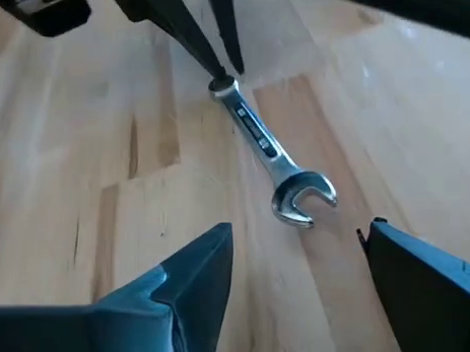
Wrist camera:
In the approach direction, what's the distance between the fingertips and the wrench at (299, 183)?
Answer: Approximately 33 mm.
